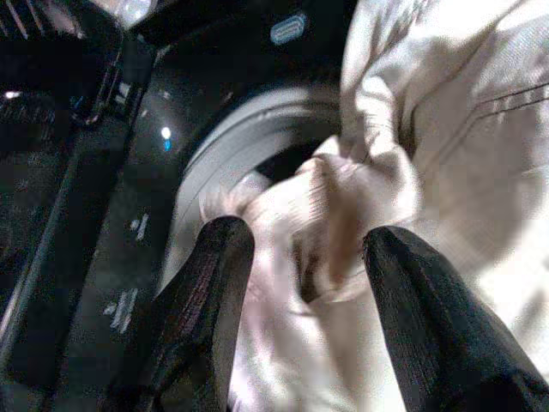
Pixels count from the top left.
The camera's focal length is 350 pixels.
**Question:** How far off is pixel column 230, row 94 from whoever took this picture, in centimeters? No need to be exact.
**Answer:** 43 centimeters.

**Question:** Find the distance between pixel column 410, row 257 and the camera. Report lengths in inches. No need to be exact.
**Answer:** 3 inches.

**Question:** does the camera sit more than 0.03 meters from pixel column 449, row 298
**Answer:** Yep.

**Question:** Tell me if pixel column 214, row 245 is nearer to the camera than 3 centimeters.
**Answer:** Nope.

